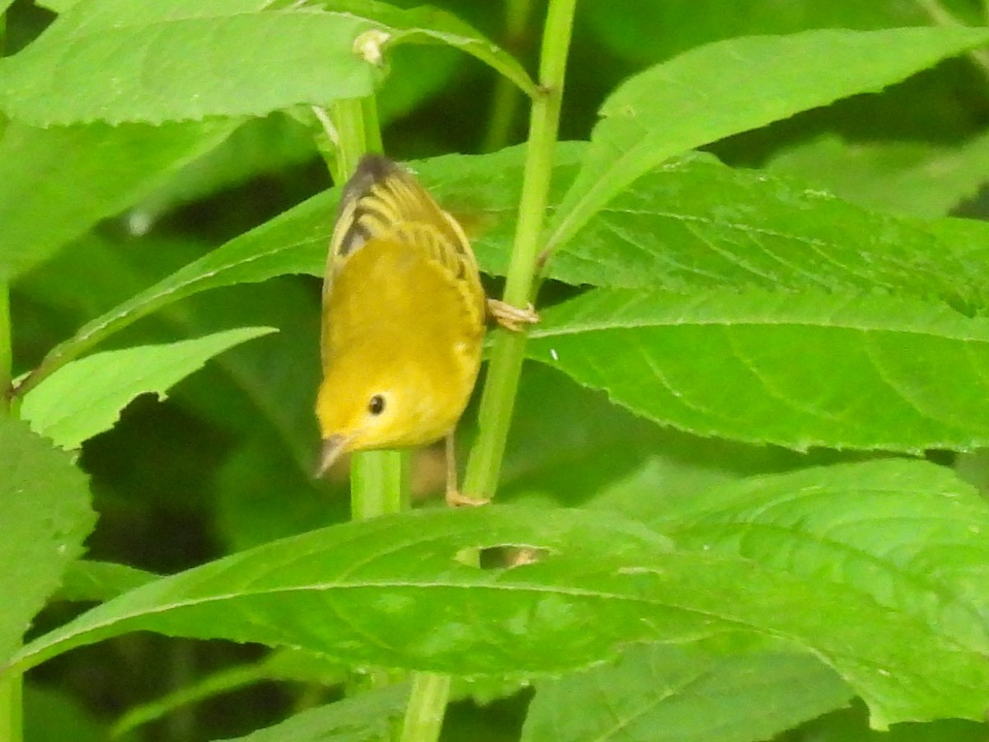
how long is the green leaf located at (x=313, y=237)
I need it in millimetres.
Roughly 180mm
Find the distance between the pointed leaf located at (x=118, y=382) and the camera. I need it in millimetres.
Roughly 625mm
